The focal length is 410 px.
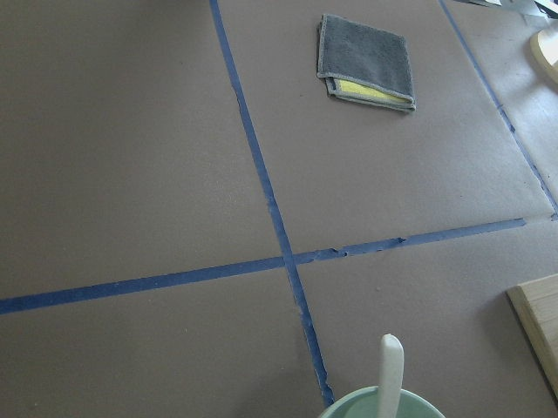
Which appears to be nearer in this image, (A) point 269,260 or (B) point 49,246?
(B) point 49,246

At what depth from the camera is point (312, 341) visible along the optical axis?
1.086 ft

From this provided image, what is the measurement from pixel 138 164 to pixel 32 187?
8.1 cm

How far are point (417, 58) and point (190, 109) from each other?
34.7 centimetres

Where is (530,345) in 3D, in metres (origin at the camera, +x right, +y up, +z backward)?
(0.254, -0.136, -0.409)

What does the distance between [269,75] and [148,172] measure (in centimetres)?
18.6

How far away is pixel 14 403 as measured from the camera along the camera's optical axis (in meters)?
0.247

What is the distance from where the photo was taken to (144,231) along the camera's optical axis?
32.3cm

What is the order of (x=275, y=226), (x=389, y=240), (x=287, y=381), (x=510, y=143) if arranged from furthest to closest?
(x=510, y=143)
(x=389, y=240)
(x=275, y=226)
(x=287, y=381)

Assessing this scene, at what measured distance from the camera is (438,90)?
0.549 meters

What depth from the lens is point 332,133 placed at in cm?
44.3

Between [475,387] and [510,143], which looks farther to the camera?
[510,143]

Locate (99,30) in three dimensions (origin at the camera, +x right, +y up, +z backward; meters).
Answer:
(-0.176, 0.178, -0.396)

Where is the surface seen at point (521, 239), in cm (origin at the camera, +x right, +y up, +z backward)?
(28.4, -3.3, -47.4)

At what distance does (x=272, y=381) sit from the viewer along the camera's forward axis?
306mm

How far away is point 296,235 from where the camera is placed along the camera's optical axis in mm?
370

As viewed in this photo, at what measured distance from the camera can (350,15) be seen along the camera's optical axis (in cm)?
55.7

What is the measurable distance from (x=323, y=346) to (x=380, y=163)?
0.215m

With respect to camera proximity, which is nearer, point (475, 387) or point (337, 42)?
point (475, 387)

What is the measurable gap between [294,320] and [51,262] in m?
0.188

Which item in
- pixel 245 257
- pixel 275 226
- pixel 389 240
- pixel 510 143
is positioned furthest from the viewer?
pixel 510 143

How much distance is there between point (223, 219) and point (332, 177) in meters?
0.129

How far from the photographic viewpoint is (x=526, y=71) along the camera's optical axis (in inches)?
25.98
